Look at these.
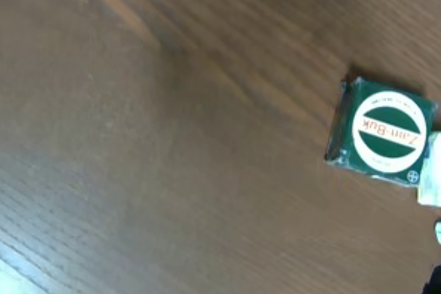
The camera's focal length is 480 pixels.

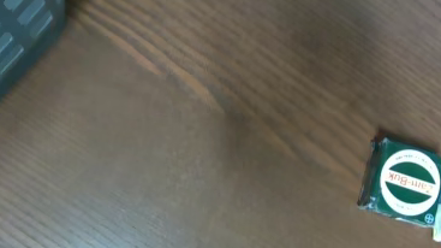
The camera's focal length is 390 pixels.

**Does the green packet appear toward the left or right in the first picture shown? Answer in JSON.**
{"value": "right"}

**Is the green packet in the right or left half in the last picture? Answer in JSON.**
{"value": "right"}

